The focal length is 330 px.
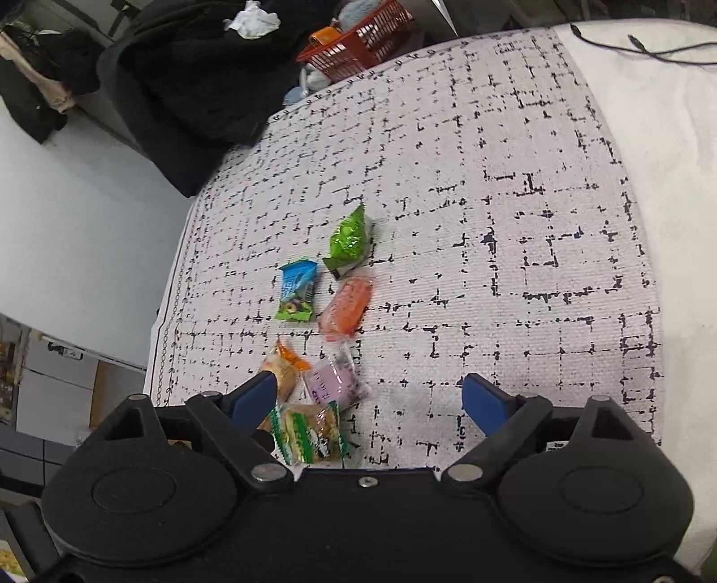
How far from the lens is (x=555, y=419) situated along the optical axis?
77 mm

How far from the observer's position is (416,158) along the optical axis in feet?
0.960

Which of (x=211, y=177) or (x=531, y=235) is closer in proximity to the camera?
(x=531, y=235)

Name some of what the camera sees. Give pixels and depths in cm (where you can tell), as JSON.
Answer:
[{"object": "black cable", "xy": [649, 53]}, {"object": "biscuit packet", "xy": [309, 432], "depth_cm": 22.6}, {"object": "orange basket", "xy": [358, 35], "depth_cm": 36.7}]

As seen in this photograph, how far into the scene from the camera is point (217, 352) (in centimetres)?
38.0

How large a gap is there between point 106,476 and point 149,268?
155.0 cm

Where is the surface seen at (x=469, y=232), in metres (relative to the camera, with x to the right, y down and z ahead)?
(0.075, -0.046, 0.235)

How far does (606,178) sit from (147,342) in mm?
1584

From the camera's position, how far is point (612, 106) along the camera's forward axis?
19.8 centimetres

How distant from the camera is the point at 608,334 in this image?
16.5cm

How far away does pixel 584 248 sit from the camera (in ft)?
0.619

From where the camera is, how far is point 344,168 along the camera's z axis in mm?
350

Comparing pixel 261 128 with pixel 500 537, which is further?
pixel 261 128

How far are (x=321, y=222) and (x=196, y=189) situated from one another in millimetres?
390

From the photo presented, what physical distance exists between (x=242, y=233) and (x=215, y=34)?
40.3cm

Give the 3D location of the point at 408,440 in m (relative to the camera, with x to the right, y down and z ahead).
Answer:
(0.027, 0.098, 0.211)

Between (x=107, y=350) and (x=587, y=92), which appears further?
(x=107, y=350)

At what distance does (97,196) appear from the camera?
3.390 feet
